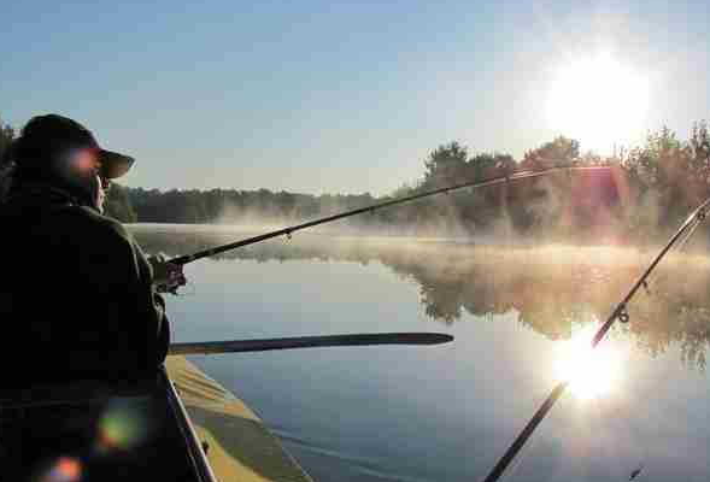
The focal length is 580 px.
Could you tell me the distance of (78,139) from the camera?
7.45 ft

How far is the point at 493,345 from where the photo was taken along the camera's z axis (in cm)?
1004

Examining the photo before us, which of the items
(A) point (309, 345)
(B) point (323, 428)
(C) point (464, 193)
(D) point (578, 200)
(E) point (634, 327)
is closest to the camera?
(A) point (309, 345)

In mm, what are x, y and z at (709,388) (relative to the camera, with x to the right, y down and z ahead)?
(4494, 1873, 7395)

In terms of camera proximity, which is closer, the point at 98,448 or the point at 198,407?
the point at 98,448

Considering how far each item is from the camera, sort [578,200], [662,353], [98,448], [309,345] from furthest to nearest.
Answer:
1. [578,200]
2. [662,353]
3. [309,345]
4. [98,448]

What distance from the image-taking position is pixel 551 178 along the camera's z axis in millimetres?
39474

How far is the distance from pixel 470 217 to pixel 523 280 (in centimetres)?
3481

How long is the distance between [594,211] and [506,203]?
10.6m

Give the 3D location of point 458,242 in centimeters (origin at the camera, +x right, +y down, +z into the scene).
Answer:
(791, 14, 4445)

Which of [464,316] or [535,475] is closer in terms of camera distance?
[535,475]

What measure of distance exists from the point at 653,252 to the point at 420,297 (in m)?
20.5

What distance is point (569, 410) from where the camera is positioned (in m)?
6.40

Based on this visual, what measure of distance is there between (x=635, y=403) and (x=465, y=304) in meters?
7.99

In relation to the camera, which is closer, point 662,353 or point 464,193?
point 662,353

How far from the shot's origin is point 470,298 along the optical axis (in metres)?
15.7

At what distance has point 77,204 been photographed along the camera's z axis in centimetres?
206

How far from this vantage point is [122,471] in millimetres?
1967

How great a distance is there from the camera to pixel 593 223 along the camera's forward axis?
127ft

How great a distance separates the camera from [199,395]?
5.35m

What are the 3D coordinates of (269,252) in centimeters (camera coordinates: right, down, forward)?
(-591, 79, 4021)

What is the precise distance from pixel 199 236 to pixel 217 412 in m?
46.7

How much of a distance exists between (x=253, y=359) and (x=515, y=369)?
3.79 meters
